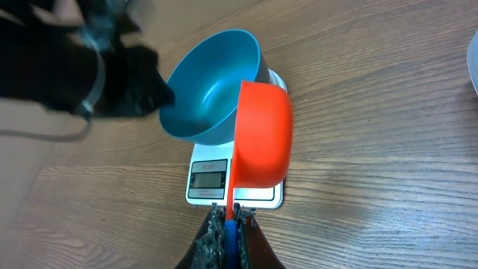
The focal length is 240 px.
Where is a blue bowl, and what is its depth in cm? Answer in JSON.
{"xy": [225, 62], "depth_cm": 37.6}
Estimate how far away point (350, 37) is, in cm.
34.7
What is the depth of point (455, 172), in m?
0.22
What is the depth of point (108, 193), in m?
0.51
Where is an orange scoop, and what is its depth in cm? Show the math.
Pixel: (264, 116)
Edges: (233, 149), (290, 156)
Size in the image = √((290 - 233)² + (156 - 149)²) = 57 px
True size ≈ 2.8 cm
Distance from the camera = focal length × true size / size in the image = 240 × 2.8 / 57 = 11.8 cm
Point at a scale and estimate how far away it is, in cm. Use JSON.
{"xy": [210, 167], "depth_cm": 35.4}
